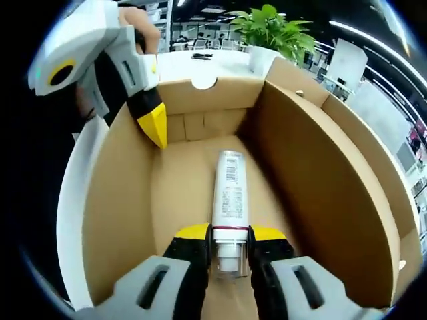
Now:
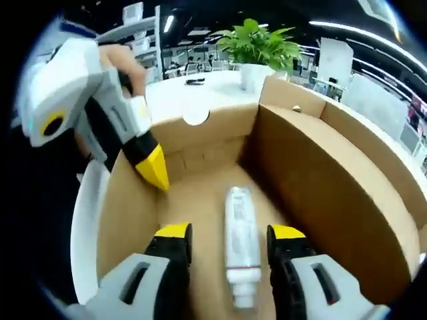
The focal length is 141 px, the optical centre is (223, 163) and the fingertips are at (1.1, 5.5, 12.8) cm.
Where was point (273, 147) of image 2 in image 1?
[272, 122]
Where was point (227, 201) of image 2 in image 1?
[220, 163]
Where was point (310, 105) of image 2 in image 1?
[313, 93]
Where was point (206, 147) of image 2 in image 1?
[207, 114]
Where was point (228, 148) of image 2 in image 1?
[228, 119]
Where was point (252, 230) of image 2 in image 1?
[242, 194]
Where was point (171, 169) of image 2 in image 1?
[170, 130]
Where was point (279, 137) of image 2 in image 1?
[279, 112]
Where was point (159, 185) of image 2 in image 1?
[157, 142]
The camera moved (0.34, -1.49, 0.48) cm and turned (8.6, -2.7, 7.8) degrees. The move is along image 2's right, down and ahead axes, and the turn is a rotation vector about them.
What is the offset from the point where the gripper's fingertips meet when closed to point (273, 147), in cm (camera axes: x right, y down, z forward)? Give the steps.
In image 1: (272, 122)
Lens distortion: too large to triangulate
Estimated depth ≈ 15.4 cm
Right of the camera ≈ 5.7 cm
Down from the camera ≈ -1.8 cm
Offset = (right, down, depth) − fingertips = (5.7, -1.8, 15.4) − (1.1, 5.5, 12.8) = (4.6, -7.3, 2.6) cm
Between the fingers? no
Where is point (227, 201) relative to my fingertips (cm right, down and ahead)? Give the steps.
In image 1: (220, 163)
Lens distortion: small
Corrected for the turn = (220, 163) rotated by (-8.6, 2.7, -7.8) degrees = (228, 184)
Disparity in y = 184 − 201 = -17 px
Pixels from centre = 184 − 163 = 21 px
Depth = (focal length × move down − pixels from centre × move ahead) ÷ disparity = (141 × (-1.49) − 21 × 0.48) ÷ (-17) = (-210.09 − 10.08) ÷ (-17) = -220.17 ÷ (-17) = 13.0 cm
Right of the camera = (x − centre x) × depth ÷ focal length = (227 − 223) × 13.0 ÷ 141 = 0.4 cm
Down from the camera = (y − centre y) × depth ÷ focal length = (201 − 163) × 13.0 ÷ 141 = 3.5 cm
Offset = (right, down, depth) − fingertips = (0.4, 3.5, 13.0) − (1.1, 5.5, 12.8) = (-0.7, -2.0, 0.2) cm
Between the fingers? no
